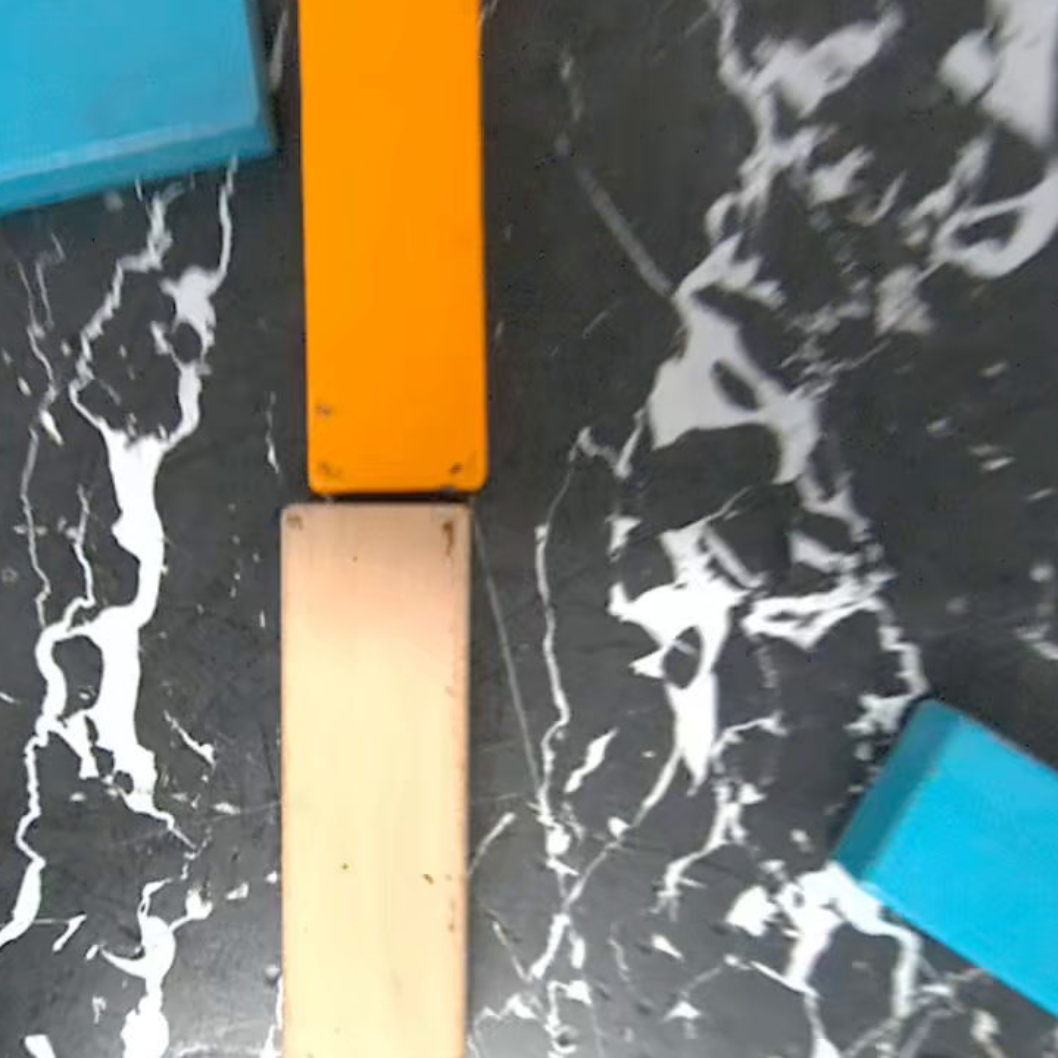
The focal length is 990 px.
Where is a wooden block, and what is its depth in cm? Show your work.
Location: (378, 559)
Edge pixels: (283, 801), (467, 801)
Apparent span = 467 - 283 = 184 px
Physical span ≈ 3.2 cm
Distance from the camera = focal length × physical span / apparent span = 990 × 3.2 / 184 = 17.2 cm
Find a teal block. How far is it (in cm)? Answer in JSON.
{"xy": [74, 75], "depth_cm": 17.3}
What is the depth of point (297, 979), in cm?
17.1
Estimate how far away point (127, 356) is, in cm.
18.8
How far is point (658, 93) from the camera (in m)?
0.178
